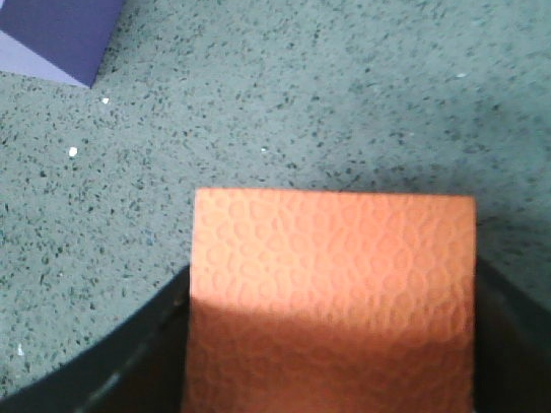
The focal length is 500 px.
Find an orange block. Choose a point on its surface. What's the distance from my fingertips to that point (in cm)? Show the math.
Where the fingertips would meet: at (334, 294), depth ≈ 11.7 cm
Orange block: at (332, 298), depth ≈ 9.9 cm
Forward = object depth - fingertip depth = 9.9 - 11.7 = -1.8 cm
Right of the fingertips ≈ -0.1 cm
Down from the fingertips ≈ -0.4 cm
Distance = √(forward² + right² + down²) = √((-1.8)² + (-0.1)² + (-0.4)²) = 1.8 cm
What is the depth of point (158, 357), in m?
0.082
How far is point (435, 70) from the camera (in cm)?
21.1
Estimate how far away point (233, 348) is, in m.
0.098
